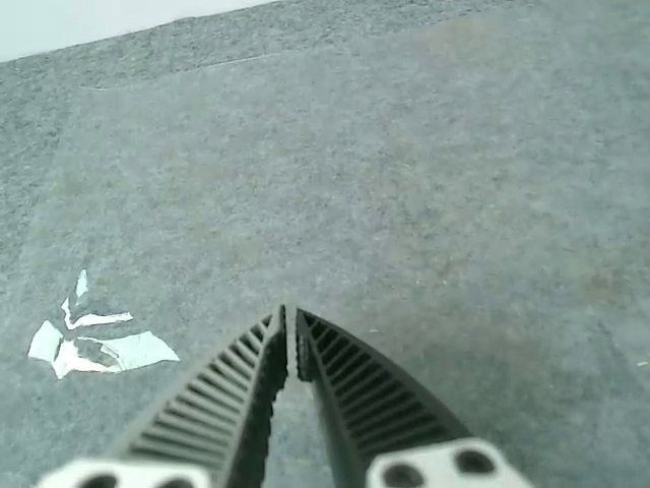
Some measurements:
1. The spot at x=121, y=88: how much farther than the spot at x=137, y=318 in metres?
0.076
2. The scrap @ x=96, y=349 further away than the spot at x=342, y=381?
yes
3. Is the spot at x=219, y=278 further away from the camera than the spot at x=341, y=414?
yes
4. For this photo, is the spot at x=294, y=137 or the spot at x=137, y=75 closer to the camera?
spot at x=294, y=137
